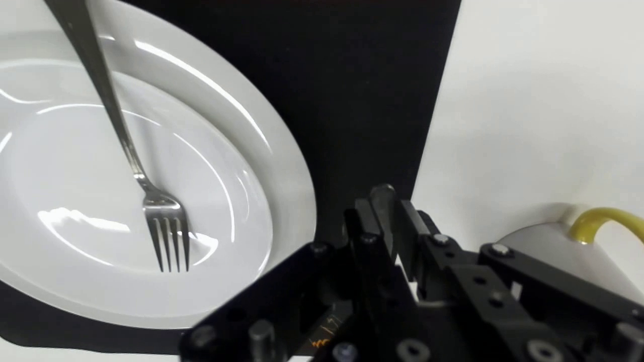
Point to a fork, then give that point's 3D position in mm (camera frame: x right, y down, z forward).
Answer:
[163, 203], at (-98, 13, 226)

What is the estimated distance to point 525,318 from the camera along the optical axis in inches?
3.49

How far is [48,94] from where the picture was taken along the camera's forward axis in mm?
188

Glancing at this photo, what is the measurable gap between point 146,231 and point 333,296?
0.579 feet

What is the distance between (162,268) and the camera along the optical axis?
0.246 metres

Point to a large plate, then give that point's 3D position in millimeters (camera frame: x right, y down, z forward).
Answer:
[294, 201], at (-17, 11, 219)

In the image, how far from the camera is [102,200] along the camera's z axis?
0.233 m

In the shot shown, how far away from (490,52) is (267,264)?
18.4 cm

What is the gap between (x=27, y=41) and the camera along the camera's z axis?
17.1 centimetres

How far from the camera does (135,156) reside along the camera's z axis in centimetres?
19.7

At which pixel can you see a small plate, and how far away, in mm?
(61,166), 218 mm

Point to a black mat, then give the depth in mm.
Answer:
[362, 101], 206 mm

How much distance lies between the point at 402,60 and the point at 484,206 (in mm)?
123

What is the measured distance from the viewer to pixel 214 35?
184 mm

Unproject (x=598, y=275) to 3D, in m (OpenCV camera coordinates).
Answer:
(0.164, 0.056, 0.220)

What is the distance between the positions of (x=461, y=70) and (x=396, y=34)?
4.1 centimetres

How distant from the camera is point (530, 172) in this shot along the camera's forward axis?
23.6 cm

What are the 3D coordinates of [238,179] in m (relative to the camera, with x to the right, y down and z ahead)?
(-0.049, -0.002, 0.214)

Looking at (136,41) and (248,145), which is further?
(248,145)

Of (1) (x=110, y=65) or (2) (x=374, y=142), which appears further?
(2) (x=374, y=142)

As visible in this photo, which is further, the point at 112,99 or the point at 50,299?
the point at 50,299
